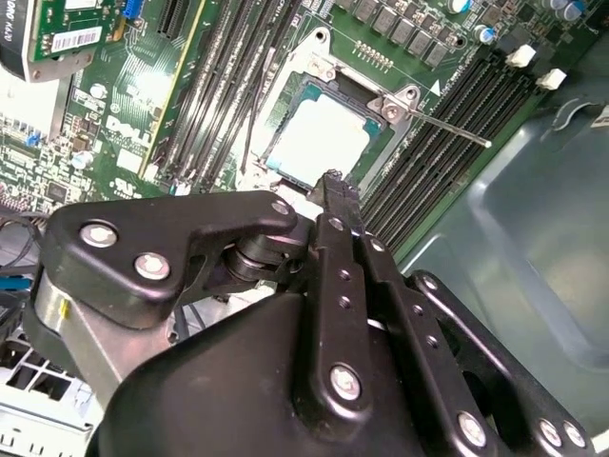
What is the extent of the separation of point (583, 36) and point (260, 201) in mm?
187

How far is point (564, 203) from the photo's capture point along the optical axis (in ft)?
0.546

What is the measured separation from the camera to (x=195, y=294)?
0.099 metres

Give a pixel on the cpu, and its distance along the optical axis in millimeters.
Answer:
(319, 133), 205 millimeters

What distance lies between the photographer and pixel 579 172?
16.6 centimetres

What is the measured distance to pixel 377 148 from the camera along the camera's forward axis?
0.216 meters

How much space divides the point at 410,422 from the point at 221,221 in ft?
0.198

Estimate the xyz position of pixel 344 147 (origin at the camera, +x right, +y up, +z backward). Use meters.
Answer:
(0.023, 0.044, -0.209)

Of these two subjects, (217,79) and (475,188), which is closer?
(217,79)

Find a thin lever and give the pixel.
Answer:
(447, 129)

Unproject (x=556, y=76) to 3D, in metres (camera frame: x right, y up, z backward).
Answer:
(0.119, 0.070, -0.175)

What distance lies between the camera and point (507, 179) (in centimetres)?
20.7

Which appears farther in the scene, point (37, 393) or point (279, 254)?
point (37, 393)

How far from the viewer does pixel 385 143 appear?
0.214m

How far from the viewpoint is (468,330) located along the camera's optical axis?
4.12 inches

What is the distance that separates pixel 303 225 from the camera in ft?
0.401

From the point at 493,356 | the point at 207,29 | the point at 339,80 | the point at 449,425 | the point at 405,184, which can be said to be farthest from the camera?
the point at 405,184

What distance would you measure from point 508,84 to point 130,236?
0.196 metres

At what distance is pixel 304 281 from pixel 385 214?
0.478ft
